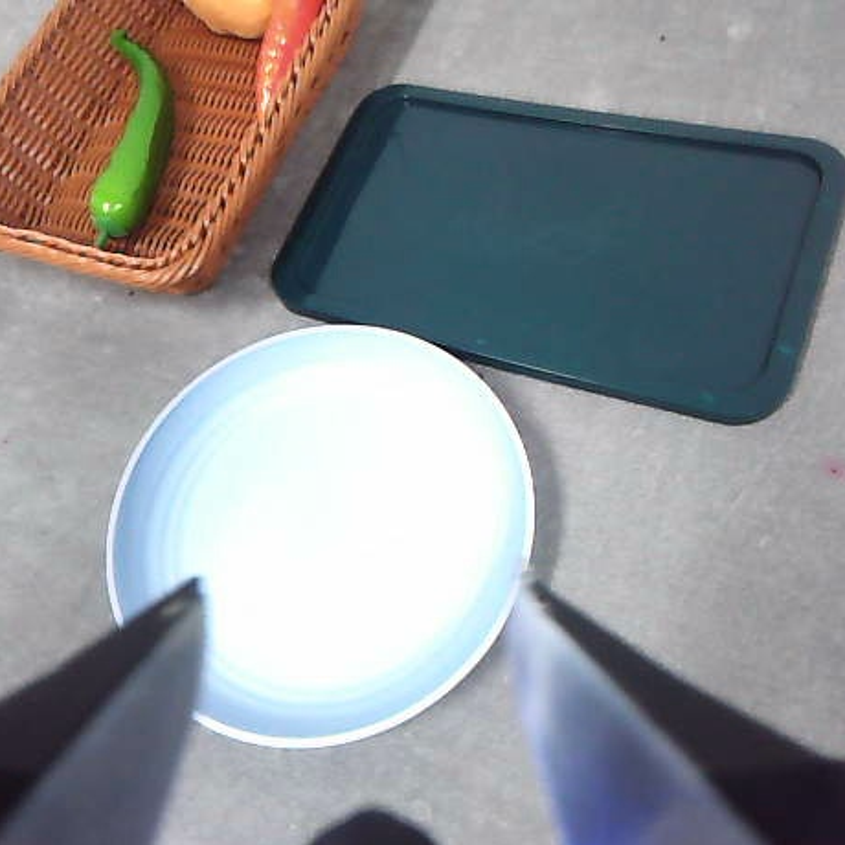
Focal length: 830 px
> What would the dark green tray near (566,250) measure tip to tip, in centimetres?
Around 26.5 centimetres, longest side.
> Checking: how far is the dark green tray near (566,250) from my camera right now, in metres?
0.419 metres or so.
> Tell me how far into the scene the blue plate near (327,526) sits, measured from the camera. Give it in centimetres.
Roughly 39.0 centimetres from the viewpoint.
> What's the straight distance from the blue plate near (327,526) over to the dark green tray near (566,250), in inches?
My estimate is 7.2 inches.
